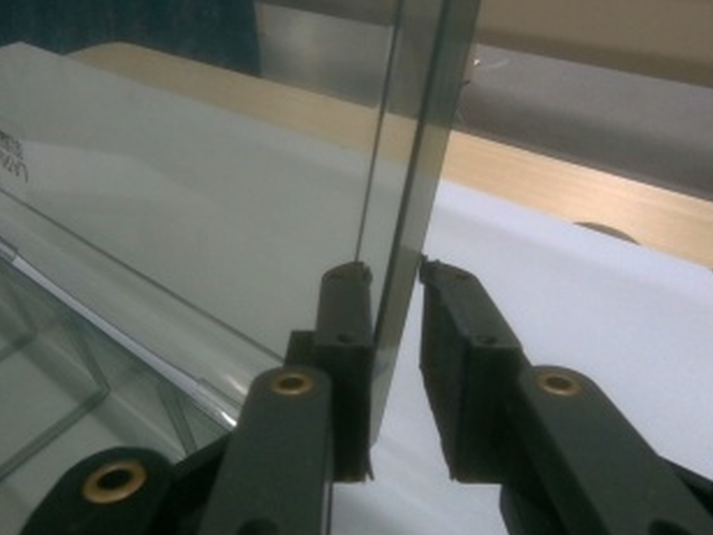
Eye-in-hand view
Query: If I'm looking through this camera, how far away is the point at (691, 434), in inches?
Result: The camera is 6.3in from the point at (691, 434).
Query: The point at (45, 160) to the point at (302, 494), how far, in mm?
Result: The distance is about 183mm.
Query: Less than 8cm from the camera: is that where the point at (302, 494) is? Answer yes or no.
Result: yes
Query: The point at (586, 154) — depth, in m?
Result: 1.692m.
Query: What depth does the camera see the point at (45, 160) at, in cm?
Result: It's roughly 18.3cm from the lens.
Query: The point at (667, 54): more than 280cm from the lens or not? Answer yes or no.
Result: no
